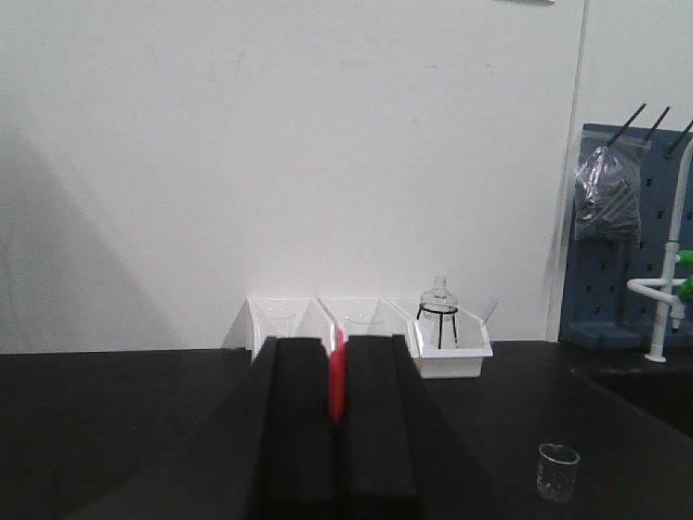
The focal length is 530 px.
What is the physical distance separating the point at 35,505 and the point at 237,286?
58.0cm

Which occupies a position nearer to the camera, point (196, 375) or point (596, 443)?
point (596, 443)

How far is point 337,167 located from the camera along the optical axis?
1158 mm

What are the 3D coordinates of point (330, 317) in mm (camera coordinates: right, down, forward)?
(-4, 157, 1047)

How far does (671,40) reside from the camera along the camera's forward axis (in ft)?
4.28

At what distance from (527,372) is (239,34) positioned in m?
0.91

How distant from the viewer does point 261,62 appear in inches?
42.85

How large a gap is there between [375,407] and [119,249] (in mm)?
1080

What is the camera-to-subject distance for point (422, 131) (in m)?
1.19

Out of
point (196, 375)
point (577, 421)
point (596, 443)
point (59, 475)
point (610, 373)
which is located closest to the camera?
point (59, 475)

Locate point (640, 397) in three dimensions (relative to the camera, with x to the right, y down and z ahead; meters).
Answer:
(0.606, 0.314, 1.063)

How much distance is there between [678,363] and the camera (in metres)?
1.24

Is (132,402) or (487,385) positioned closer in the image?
(132,402)

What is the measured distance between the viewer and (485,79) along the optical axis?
1209 millimetres

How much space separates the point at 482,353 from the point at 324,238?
1.325 ft

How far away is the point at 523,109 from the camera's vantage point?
4.077 ft

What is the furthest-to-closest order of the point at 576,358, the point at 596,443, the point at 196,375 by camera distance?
the point at 576,358 > the point at 196,375 > the point at 596,443

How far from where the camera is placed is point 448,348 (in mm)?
1119

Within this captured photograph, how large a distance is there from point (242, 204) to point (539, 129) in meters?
0.71

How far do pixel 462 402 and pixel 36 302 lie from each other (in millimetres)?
834

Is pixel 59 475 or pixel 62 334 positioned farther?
pixel 62 334

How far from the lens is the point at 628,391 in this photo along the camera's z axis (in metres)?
1.08

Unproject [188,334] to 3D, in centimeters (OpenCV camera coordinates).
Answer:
(-30.5, 20.5, 113.9)
